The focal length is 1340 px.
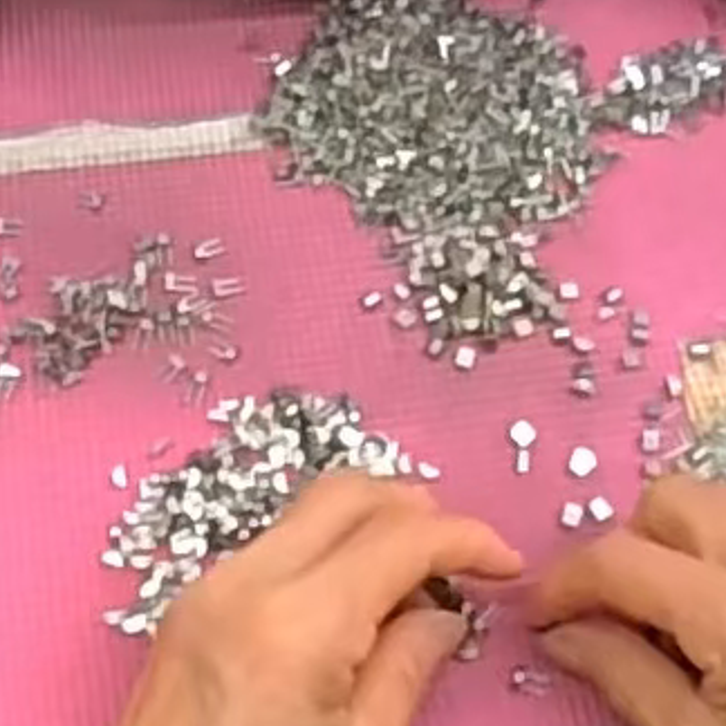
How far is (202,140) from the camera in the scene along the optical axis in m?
0.463

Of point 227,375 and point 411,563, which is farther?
point 227,375

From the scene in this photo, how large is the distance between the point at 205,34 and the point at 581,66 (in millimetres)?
139

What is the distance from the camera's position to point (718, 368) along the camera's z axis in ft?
1.427

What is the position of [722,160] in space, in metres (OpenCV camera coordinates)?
(0.128, -0.072, 0.474)

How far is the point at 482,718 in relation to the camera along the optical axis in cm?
38.4

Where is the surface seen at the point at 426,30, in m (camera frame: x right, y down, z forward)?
(0.023, -0.120, 0.476)

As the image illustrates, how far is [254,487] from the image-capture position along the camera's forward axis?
0.404 m

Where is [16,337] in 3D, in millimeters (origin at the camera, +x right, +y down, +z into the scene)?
(-109, -8, 422)

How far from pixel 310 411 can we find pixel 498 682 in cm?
9.6

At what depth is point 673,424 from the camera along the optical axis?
1.393 ft

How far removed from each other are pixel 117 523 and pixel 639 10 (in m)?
0.274

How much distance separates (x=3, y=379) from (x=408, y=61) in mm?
178

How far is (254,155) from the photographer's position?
0.461 metres

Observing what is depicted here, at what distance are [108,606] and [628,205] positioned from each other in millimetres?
218

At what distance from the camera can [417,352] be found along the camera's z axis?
0.431 metres

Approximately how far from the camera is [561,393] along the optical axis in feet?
1.396

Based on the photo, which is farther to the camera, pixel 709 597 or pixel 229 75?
pixel 229 75

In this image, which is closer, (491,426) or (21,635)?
(21,635)

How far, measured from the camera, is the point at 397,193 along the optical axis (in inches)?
17.83

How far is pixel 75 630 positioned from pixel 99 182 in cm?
15.3

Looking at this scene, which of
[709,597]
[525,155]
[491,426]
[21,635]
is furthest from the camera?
[525,155]

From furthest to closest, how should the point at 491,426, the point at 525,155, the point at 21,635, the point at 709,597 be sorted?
the point at 525,155
the point at 491,426
the point at 21,635
the point at 709,597
